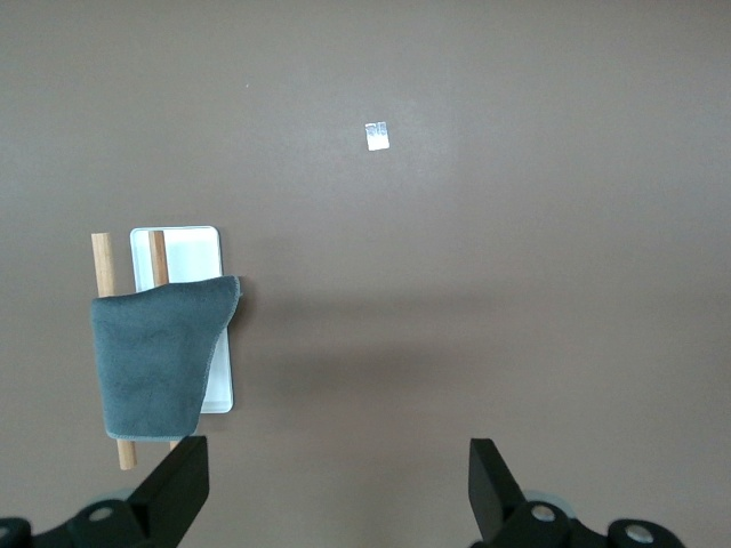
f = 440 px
Any idea how far the spot at pixel (504,520) is from the cloth seen at (155,360)?
About 41.3 centimeters apart.
Any idea how far the spot at pixel (294,432) is from the spot at pixel (541,201)?
About 42.8 centimeters apart.
Any idea how far the spot at pixel (386,83) is from the spot at pixel (274,266)?
About 25.4 centimeters apart.
Any idea how far the spot at pixel (53,324) is from the spot at pixel (690,497)?
About 86.8 centimeters apart.
Which sits further from the lens, the spot at pixel (541,201) or the cloth seen at (155,360)?
Farther: the spot at pixel (541,201)
